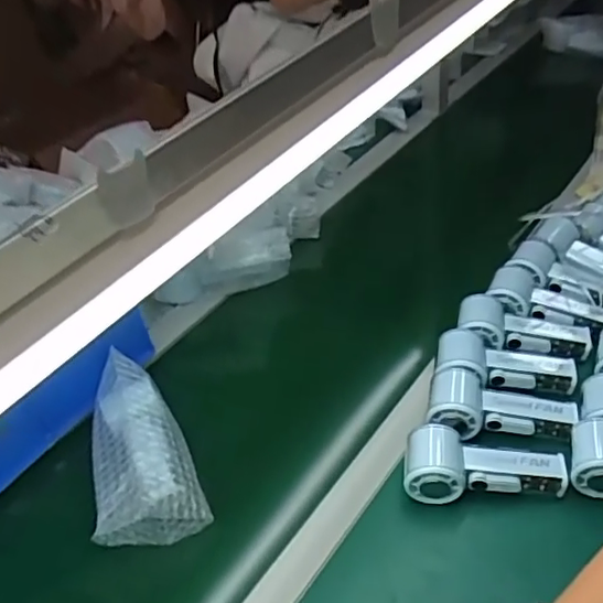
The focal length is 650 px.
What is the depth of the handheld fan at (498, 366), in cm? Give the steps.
Edge pixels: (438, 346), (576, 386)
Physical span ≈ 16.0 cm
Span in the image = √((576 - 438)² + (386 - 346)²) = 144 px
Distance from the camera = focal length · physical span / span in the image = 650 · 16.0 / 144 = 72.2 cm
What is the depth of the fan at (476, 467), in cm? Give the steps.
Edge pixels: (404, 464), (566, 464)
Physical span ≈ 15.9 cm
Span in the image = 566 - 404 = 162 px
Distance from the camera = focal length · physical span / span in the image = 650 · 15.9 / 162 = 63.8 cm
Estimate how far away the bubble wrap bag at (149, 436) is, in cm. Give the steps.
Edge pixels: (112, 346), (112, 546)
Physical span ≈ 20.5 cm
Span in the image = 546 - 346 = 200 px
Distance from the camera = focal length · physical span / span in the image = 650 · 20.5 / 200 = 66.6 cm
